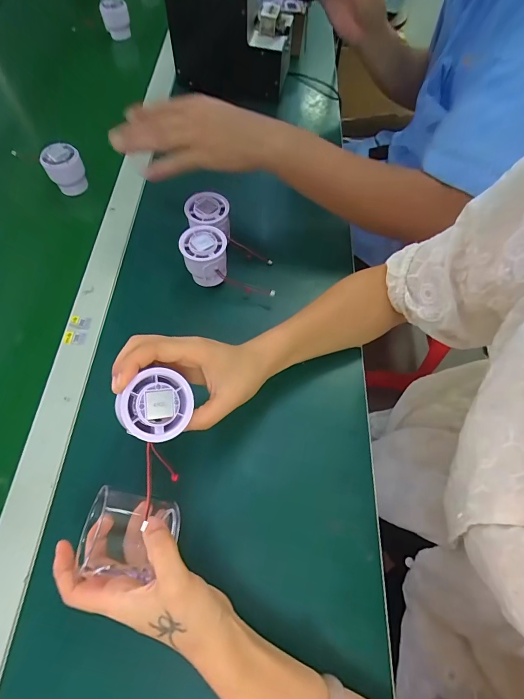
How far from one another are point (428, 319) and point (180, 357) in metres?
0.234

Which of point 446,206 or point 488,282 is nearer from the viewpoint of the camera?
point 488,282

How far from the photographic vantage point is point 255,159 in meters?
0.398

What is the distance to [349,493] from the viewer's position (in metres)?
0.346

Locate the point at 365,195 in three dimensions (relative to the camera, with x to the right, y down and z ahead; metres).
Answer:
(0.114, -0.170, 0.399)

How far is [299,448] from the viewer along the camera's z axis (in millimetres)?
373

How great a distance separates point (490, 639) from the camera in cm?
34.2

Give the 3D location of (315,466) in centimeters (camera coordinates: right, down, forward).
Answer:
(5.4, 11.8, 36.3)

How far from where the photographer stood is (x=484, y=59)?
0.372m

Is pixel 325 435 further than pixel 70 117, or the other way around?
pixel 70 117

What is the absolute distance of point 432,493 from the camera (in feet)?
1.372

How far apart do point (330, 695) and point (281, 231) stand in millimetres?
495

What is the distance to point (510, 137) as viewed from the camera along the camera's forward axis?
389mm

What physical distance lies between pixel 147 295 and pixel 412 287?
0.993 feet

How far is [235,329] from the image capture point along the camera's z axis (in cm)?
44.9

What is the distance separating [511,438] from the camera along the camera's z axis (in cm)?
24.1

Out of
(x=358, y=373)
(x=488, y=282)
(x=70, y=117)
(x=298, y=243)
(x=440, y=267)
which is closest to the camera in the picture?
(x=488, y=282)

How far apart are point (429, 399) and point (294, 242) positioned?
29.4 centimetres

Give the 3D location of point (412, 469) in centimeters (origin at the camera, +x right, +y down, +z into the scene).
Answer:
(18.7, 15.0, 45.0)

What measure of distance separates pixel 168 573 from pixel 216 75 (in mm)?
724

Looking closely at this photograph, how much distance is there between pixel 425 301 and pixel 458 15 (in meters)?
0.412

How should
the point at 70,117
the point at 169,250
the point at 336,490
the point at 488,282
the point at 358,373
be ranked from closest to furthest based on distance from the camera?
the point at 488,282
the point at 336,490
the point at 358,373
the point at 169,250
the point at 70,117

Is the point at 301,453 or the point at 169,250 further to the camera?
the point at 169,250
